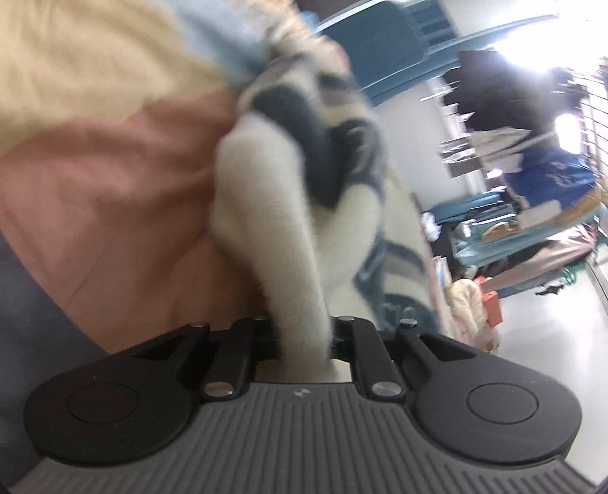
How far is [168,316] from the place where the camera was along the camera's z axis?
12.2cm

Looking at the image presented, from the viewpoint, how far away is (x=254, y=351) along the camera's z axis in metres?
0.086

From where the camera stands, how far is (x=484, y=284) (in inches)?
61.62

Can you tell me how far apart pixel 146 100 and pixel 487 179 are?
6.549 ft

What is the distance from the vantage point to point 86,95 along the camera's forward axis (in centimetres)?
9.7

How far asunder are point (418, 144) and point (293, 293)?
2.392 meters

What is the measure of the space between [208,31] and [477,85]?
1.358m

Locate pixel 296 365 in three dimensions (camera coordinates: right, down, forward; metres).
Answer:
(-0.003, 0.045, 0.094)

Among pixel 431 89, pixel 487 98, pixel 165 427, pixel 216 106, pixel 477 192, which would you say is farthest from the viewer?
pixel 477 192

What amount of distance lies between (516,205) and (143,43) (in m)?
1.728

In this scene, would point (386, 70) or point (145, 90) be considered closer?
point (145, 90)

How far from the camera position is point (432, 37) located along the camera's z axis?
1.508 meters

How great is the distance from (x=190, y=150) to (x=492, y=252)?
1797 millimetres

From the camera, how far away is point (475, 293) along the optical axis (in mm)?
1856

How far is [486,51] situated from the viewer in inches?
47.19

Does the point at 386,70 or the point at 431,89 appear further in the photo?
the point at 431,89

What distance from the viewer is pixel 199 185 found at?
0.160 meters

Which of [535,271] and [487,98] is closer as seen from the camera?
[487,98]

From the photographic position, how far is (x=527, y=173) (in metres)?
1.301

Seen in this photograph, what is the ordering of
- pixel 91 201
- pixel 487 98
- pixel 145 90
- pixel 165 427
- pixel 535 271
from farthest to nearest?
1. pixel 535 271
2. pixel 487 98
3. pixel 145 90
4. pixel 91 201
5. pixel 165 427

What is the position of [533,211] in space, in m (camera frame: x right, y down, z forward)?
(1.186, -0.143, 1.118)

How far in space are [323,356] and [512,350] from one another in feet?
8.102

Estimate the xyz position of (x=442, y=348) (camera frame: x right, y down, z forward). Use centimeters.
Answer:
(4.4, 3.5, 7.9)
